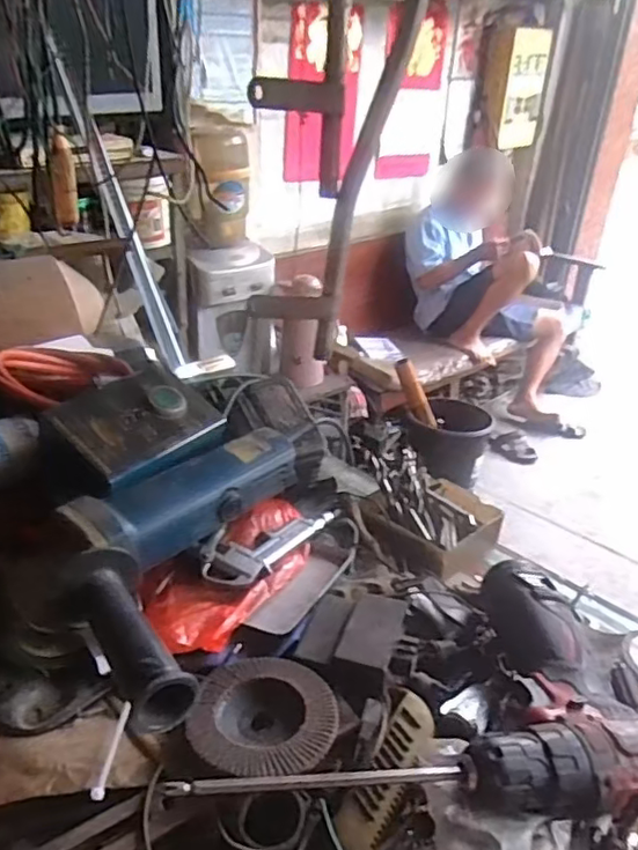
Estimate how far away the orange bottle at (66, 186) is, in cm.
100.7
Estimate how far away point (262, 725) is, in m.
0.429
